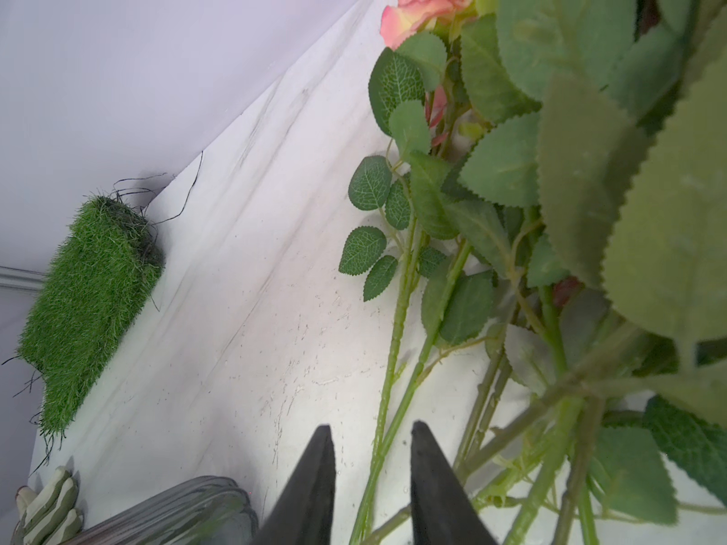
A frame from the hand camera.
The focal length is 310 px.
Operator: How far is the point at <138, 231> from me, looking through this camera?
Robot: approx. 0.417 m
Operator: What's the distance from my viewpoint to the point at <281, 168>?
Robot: approx. 0.313 m
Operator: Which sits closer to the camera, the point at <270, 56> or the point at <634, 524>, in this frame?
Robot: the point at <634, 524>
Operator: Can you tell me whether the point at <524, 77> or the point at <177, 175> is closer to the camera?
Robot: the point at <524, 77>
